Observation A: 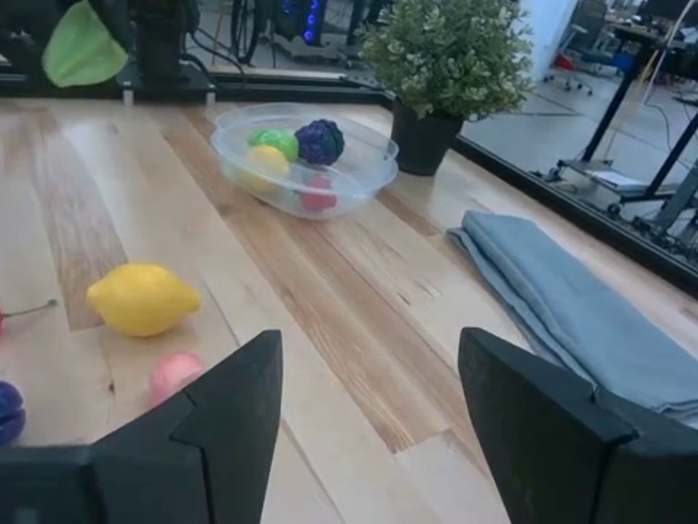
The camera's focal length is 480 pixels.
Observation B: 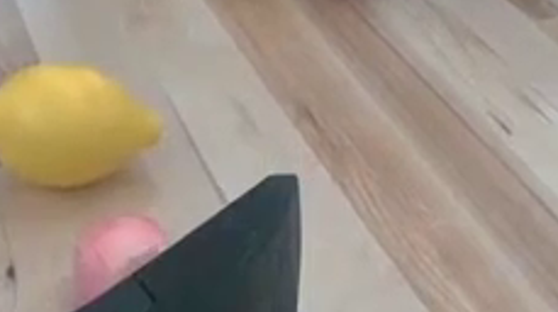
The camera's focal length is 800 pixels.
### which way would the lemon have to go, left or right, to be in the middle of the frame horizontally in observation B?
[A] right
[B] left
[A]

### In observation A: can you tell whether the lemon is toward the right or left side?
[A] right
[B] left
[B]

